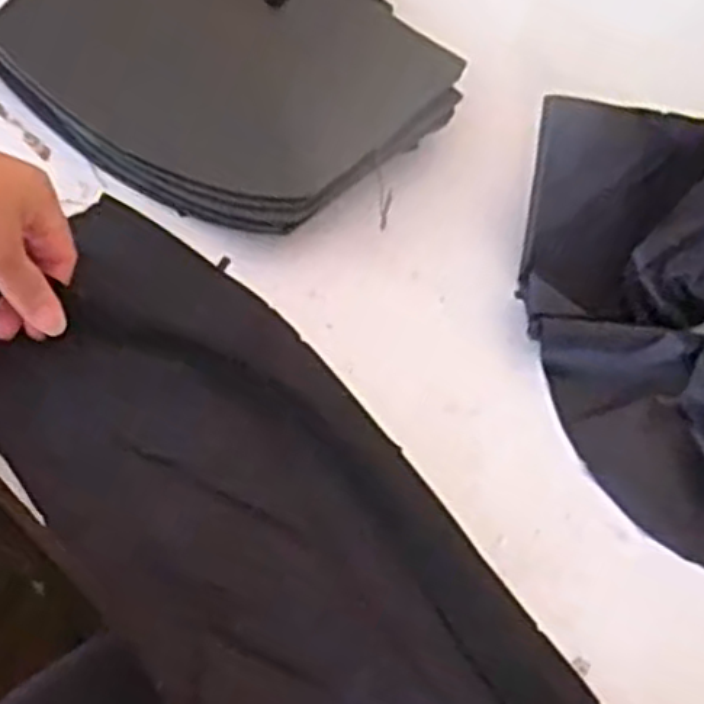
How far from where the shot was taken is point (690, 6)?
2.099 ft

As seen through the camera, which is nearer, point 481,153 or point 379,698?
point 379,698

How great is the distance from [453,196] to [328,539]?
22.0cm

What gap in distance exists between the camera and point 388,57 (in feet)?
1.87

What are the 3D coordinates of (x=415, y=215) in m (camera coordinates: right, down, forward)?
(0.035, -0.077, 0.557)

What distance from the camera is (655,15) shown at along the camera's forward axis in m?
0.64

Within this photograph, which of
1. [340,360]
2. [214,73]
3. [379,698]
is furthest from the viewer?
[214,73]

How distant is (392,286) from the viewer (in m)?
0.54

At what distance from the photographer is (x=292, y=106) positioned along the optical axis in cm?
56.3

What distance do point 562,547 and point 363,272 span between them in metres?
0.18

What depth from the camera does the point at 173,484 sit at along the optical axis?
1.507 feet

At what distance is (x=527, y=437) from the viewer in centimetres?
51.0

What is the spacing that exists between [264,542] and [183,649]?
66mm

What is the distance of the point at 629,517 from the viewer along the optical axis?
0.50 m

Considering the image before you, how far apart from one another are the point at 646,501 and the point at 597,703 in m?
0.11

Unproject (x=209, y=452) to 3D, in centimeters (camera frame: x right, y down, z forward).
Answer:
(-7.2, 5.1, 46.7)

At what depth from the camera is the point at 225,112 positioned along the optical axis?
56.0 cm

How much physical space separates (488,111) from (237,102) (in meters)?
0.15

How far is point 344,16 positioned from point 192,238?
0.17 m

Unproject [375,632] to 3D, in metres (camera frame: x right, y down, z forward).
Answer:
(0.012, 0.138, 0.455)

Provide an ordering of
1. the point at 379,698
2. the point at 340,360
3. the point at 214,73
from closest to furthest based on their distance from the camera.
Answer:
1. the point at 379,698
2. the point at 340,360
3. the point at 214,73

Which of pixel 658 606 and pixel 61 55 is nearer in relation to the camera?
pixel 658 606
